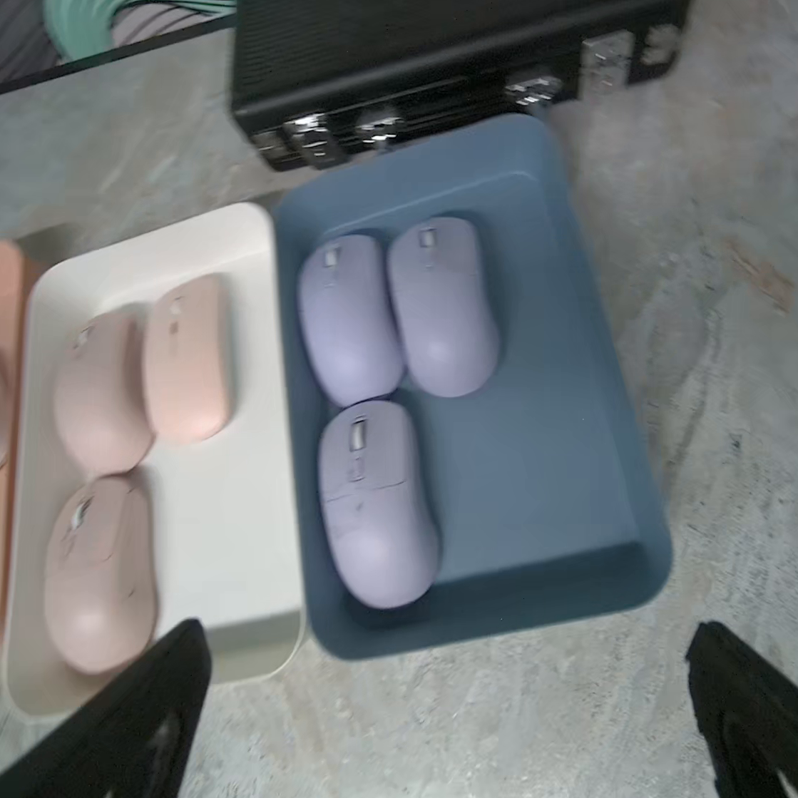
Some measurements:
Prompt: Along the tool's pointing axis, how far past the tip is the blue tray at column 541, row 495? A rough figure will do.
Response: Around 16 cm forward.

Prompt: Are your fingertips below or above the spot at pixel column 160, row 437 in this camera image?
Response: The fingertips appear below the spot at pixel column 160, row 437 in the camera image.

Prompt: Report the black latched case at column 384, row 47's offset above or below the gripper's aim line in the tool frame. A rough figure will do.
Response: Go 13 cm up.

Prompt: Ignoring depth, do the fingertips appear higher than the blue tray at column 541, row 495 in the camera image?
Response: No.

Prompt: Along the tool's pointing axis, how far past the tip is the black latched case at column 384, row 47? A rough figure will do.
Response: Around 30 cm forward.

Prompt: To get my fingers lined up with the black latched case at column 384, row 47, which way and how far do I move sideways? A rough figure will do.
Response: About 4 cm to the left, I think.

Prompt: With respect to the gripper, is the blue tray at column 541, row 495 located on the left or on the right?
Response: Hmm, right.

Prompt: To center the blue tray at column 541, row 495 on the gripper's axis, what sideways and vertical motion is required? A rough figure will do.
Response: Shift 6 cm to the right and 9 cm down.

